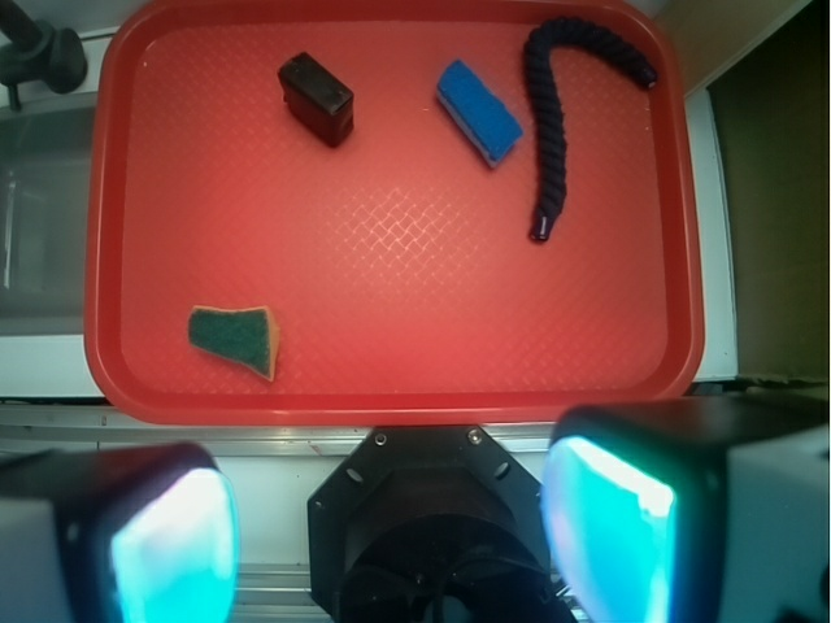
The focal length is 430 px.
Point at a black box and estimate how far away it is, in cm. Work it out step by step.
Pixel: (314, 96)
Opposite edges: (281, 66), (352, 129)
Span in the image = sqrt((352 - 281)^2 + (129 - 66)^2) = 95 px
Physical span: about 5.6 cm
Distance = focal length * physical span / span in the image = 430 * 5.6 / 95 = 25.3 cm
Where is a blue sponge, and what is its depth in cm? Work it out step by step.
Pixel: (477, 112)
Opposite edges: (445, 70), (509, 151)
Span in the image = sqrt((509 - 445)^2 + (151 - 70)^2) = 103 px
Physical span: about 7.2 cm
Distance = focal length * physical span / span in the image = 430 * 7.2 / 103 = 30.1 cm
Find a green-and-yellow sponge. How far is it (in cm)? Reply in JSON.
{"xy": [235, 338], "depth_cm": 26.7}
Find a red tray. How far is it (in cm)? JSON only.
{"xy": [390, 258], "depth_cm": 28.7}
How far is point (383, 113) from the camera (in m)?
0.292
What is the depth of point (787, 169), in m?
0.251
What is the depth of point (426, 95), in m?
0.294
